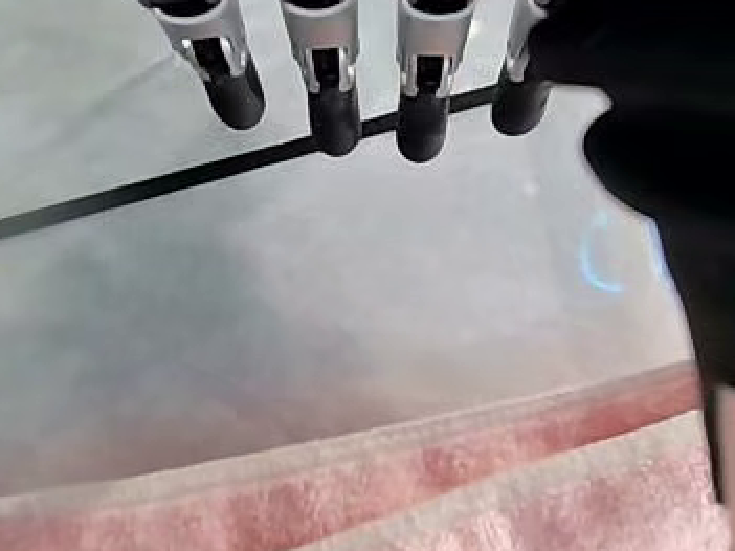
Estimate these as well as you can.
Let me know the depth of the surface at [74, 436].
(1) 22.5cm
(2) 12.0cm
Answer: (1) 22.5cm
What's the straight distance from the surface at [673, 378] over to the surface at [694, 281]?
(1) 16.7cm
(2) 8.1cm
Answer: (1) 16.7cm
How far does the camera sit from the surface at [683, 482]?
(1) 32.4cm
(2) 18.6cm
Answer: (2) 18.6cm
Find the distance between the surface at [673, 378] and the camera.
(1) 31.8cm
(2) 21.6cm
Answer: (2) 21.6cm
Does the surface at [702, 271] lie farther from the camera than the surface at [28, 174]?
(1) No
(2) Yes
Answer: (1) No
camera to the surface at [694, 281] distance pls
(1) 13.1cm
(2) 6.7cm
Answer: (2) 6.7cm
